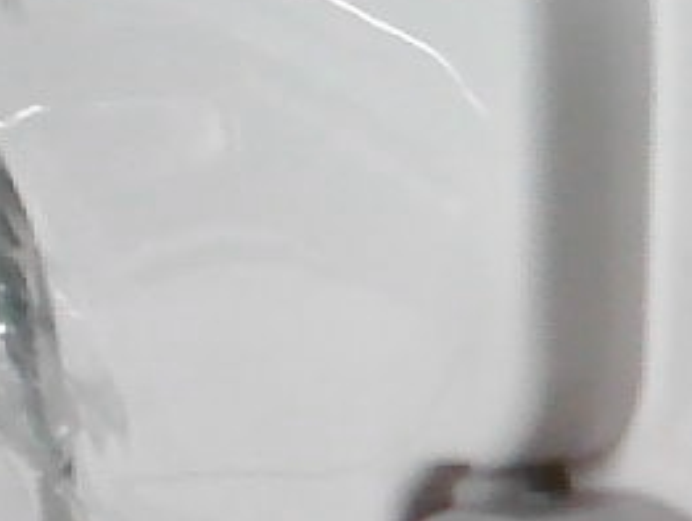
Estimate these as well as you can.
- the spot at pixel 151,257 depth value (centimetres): 14
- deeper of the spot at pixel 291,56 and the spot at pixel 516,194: spot at pixel 291,56
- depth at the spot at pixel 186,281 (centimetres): 13
